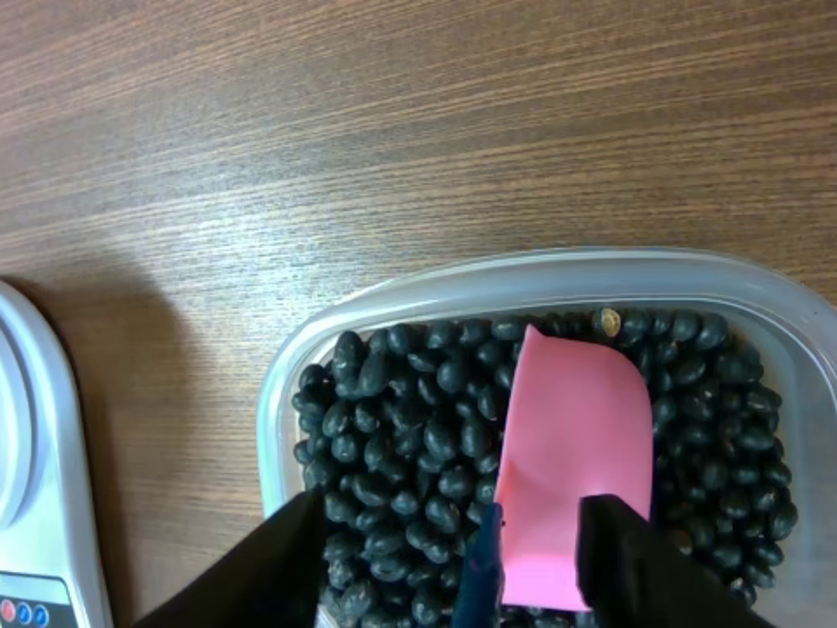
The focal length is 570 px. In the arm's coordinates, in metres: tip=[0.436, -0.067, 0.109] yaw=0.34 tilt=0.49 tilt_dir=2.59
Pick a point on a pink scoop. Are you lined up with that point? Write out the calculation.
Pink scoop: pixel (576, 454)
Going straight down, the gripper lands at: (514, 453)
Error right in the image ≈ 0.014 m
Error up in the image ≈ 0.000 m
Image right, in the arm's axes = (cos(yaw), sin(yaw)) = (cos(0.34), sin(0.34)) = (0.943, 0.333)
Image up, in the arm's axes = (-sin(yaw), cos(yaw)) = (-0.333, 0.943)
Move = error right × image right + error up × image up = 0.014 × (0.943, 0.333) + 0.000 × (-0.333, 0.943) = (0.013, 0.005) m
Goal = tip + move = (0.436, -0.067) + (0.013, 0.005) = (0.449, -0.062) m
Distance to move = √(0.013² + 0.005²) = 0.014 m
Lined up (within 0.02 m)? 0.014 < 0.02, so yes
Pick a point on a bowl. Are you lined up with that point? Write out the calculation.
Bowl: pixel (513, 281)
Going straight down, the gripper lands at: (514, 453)
Error right in the image ≈ -0.003 m
Error up in the image ≈ 0.040 m
Image right, in the arm's axes = (cos(yaw), sin(yaw)) = (cos(0.34), sin(0.34)) = (0.943, 0.333)
Image up, in the arm's axes = (-sin(yaw), cos(yaw)) = (-0.333, 0.943)
Move = error right × image right + error up × image up = -0.003 × (0.943, 0.333) + 0.040 × (-0.333, 0.943) = (-0.016, 0.037) m
Goal = tip + move = (0.436, -0.067) + (-0.016, 0.037) = (0.420, -0.030) m
Distance to move = √((-0.016)² + 0.037²) = 0.040 m
Lined up (within 0.02 m)? 0.040 ≥ 0.02, so no
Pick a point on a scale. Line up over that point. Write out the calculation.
Scale: pixel (14, 576)
Going straight down, the gripper lands at: (514, 453)
Error right in the image ≈ -0.285 m
Error up in the image ≈ -0.116 m
Image right, in the arm's axes = (cos(yaw), sin(yaw)) = (cos(0.34), sin(0.34)) = (0.943, 0.333)
Image up, in the arm's axes = (-sin(yaw), cos(yaw)) = (-0.333, 0.943)
Move = error right × image right + error up × image up = -0.285 × (0.943, 0.333) + (-0.116) × (-0.333, 0.943) = (-0.230, -0.204) m
Goal = tip + move = (0.436, -0.067) + (-0.230, -0.204) = (0.206, -0.271) m
Distance to move = √((-0.230)² + (-0.204)²) = 0.307 m
Lined up before moving (within 0.02 m)? 0.307 ≥ 0.02, so no
